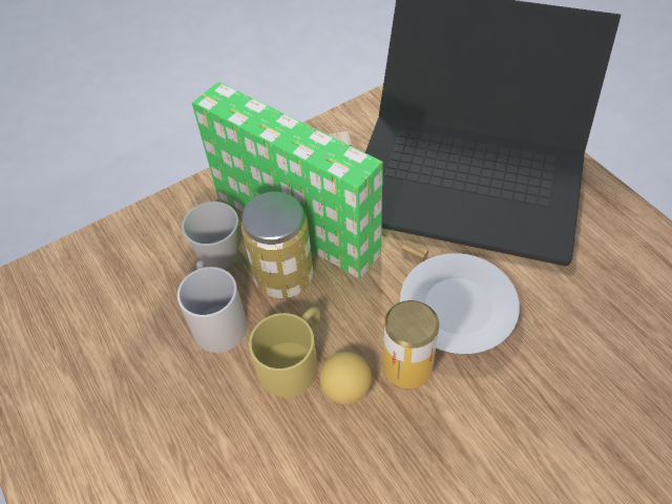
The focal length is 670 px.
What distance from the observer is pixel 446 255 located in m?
0.995

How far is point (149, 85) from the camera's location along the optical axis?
2.394 m

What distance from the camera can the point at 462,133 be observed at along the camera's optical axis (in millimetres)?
1148

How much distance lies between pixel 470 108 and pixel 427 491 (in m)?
0.635

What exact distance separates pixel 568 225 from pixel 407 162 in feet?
0.897

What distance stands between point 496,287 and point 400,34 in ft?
1.520

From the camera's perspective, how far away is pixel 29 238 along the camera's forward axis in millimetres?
2003

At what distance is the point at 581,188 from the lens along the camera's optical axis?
108.2 centimetres

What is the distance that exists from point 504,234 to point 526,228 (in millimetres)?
37

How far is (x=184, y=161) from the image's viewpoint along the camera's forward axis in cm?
216.6

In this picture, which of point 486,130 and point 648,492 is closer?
point 648,492

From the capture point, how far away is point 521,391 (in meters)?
0.882

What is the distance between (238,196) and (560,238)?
0.494 meters

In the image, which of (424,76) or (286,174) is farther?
(424,76)

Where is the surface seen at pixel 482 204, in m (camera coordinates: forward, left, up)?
(1.055, -0.229, 0.075)

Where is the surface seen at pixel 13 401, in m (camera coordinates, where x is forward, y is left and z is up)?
(0.903, 0.433, -0.201)

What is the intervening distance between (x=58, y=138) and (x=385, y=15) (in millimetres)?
1280

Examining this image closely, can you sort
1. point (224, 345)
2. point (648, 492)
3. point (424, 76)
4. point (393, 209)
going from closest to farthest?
point (648, 492), point (224, 345), point (393, 209), point (424, 76)

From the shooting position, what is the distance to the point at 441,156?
3.666 ft

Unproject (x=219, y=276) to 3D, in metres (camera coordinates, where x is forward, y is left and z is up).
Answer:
(0.912, 0.157, -0.033)

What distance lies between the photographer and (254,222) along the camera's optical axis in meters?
0.883

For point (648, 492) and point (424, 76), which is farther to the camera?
point (424, 76)

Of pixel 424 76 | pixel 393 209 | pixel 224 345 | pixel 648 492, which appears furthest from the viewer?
pixel 424 76
